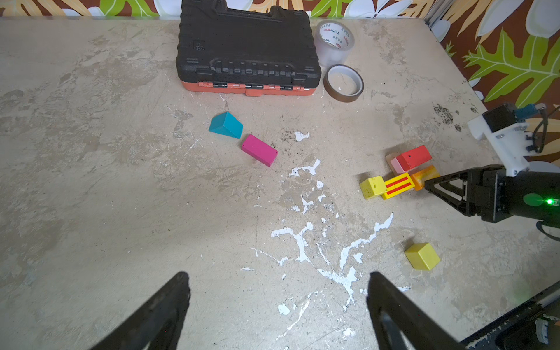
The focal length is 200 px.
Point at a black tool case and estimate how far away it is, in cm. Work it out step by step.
Pixel: (238, 49)
Edges: (178, 43), (315, 51)
Apparent size = √((315 - 178)² + (51 - 43)²) = 137 px
Physical size ≈ 25.6 cm
Distance = focal length · physical size / apparent size = 200 · 25.6 / 137 = 37.4 cm
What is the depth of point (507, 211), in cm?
26.4
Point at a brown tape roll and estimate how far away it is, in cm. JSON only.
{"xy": [339, 68], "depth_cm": 46.3}
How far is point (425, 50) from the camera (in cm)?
57.6
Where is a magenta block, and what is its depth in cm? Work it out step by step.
Pixel: (253, 146)
Edges: (244, 141), (274, 159)
Apparent size = √((274 - 244)² + (159 - 141)²) = 35 px
Physical size ≈ 6.0 cm
Distance = focal length · physical size / apparent size = 200 · 6.0 / 35 = 34.3 cm
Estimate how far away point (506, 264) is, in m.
0.368
